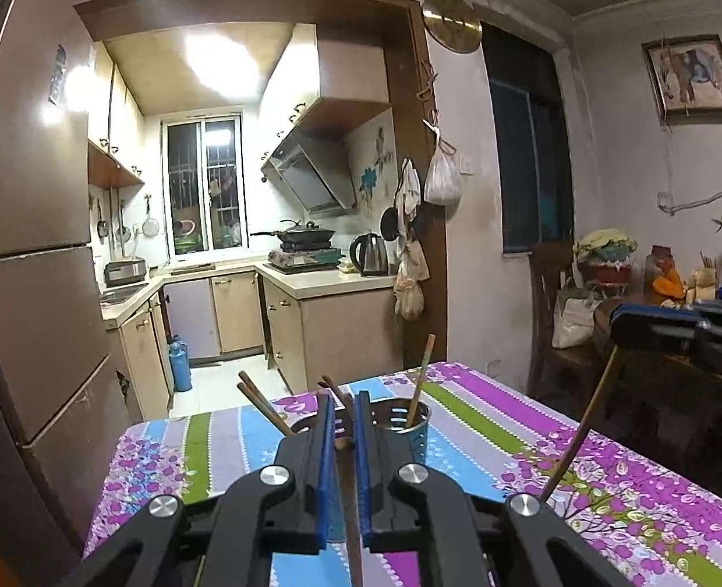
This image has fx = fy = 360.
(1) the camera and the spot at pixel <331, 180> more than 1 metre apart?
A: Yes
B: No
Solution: A
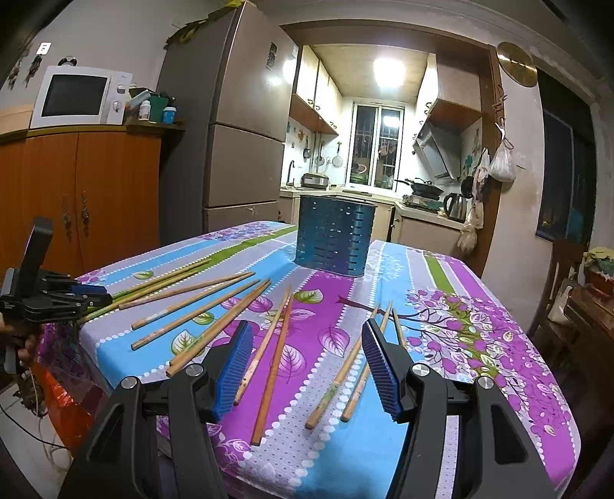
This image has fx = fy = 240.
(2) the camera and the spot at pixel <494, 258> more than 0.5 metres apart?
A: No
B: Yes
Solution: B
